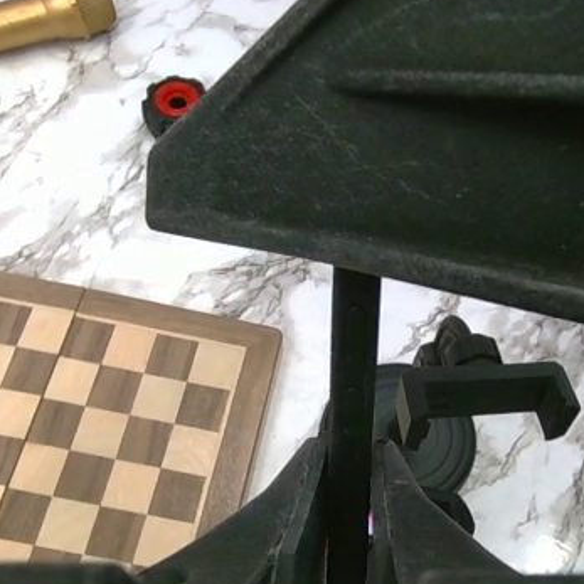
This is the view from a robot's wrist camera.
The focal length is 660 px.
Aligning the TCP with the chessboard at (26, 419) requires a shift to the left.
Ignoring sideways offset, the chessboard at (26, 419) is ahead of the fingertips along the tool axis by 0.169 m.
